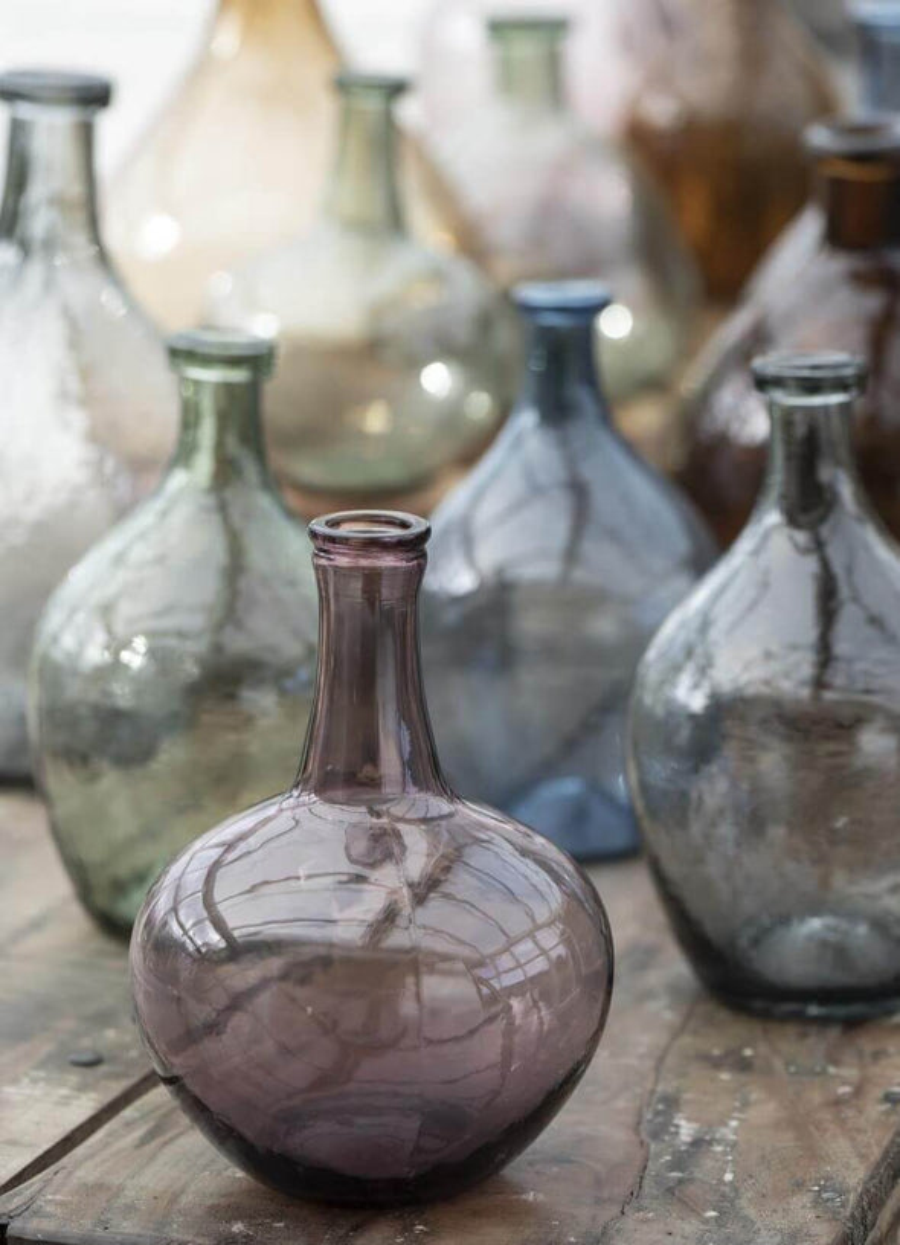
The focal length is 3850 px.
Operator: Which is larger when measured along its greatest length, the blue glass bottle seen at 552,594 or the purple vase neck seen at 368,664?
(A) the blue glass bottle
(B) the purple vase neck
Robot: A
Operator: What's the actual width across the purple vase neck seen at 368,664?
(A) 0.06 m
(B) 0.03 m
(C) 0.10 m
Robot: B
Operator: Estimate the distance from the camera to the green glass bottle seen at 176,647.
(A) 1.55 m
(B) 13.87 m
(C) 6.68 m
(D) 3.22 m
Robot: A
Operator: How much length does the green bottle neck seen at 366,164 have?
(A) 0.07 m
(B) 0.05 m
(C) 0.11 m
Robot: A
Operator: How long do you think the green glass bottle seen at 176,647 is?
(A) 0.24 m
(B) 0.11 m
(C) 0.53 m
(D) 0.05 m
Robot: A
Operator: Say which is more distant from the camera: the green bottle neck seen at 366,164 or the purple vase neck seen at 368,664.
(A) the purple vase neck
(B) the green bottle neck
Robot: B
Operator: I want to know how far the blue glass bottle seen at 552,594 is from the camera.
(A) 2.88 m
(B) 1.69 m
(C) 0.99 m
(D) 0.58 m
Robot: B
